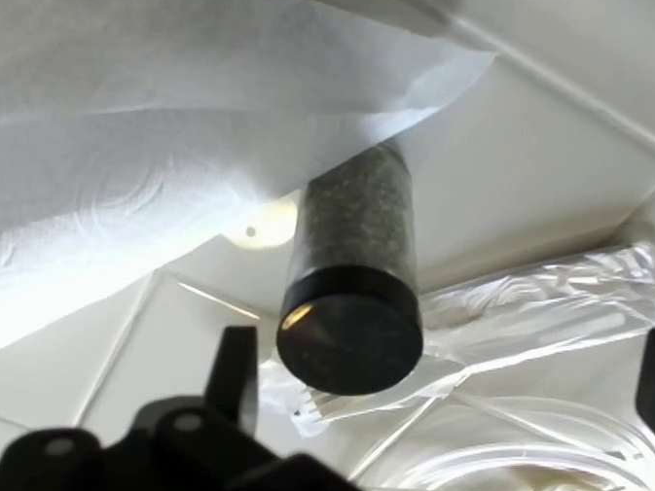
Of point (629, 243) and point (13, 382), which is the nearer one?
point (629, 243)

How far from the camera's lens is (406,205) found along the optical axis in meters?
0.255

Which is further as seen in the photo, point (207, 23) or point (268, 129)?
point (207, 23)

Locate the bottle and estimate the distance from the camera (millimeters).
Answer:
[359, 236], 223 millimeters

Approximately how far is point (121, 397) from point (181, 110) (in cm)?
20.1

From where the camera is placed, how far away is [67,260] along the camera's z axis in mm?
249

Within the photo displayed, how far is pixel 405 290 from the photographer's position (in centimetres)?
21.1

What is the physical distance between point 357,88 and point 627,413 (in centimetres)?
22.7

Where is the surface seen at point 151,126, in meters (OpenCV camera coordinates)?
(-0.057, -0.038, 0.230)

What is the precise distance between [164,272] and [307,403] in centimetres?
9.2

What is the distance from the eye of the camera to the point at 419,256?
30.5cm

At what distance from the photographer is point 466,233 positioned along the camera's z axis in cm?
29.6

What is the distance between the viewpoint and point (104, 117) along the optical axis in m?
0.238

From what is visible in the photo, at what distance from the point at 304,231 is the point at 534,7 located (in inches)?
4.16

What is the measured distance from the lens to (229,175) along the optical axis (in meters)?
0.233

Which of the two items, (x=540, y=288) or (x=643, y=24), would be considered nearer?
(x=643, y=24)

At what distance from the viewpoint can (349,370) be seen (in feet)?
0.719

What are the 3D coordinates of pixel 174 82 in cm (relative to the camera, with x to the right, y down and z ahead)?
(-5.5, -5.9, 26.0)
